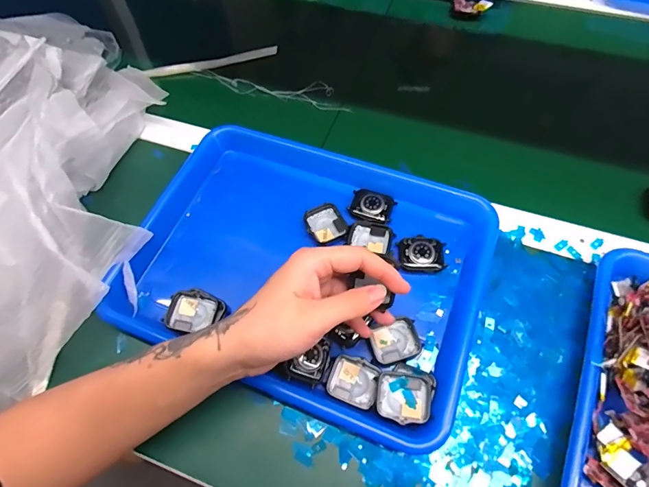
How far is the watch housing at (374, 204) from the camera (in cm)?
41.8
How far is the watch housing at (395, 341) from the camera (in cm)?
35.1
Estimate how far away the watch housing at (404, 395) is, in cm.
32.5
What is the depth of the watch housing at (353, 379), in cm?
33.7
